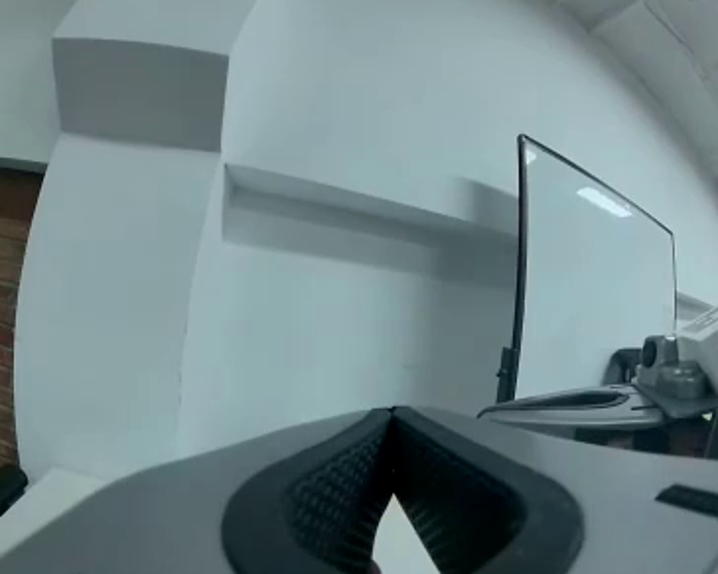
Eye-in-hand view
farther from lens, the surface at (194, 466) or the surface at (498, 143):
The surface at (498, 143).
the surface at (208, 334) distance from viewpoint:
726 mm.
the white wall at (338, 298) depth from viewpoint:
835 mm.
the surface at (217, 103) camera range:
501 mm.
